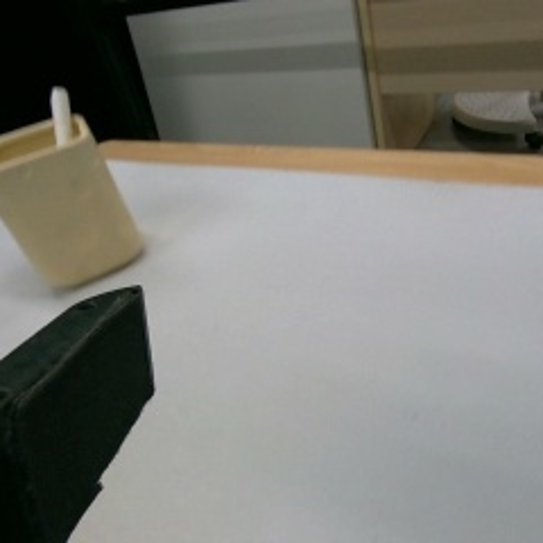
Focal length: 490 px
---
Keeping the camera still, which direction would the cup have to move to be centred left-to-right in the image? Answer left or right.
right
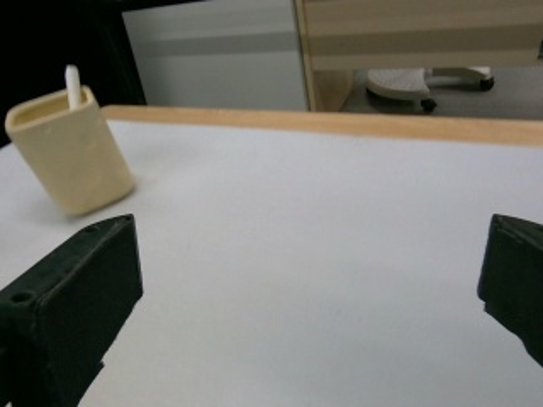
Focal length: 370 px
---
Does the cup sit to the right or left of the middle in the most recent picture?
left
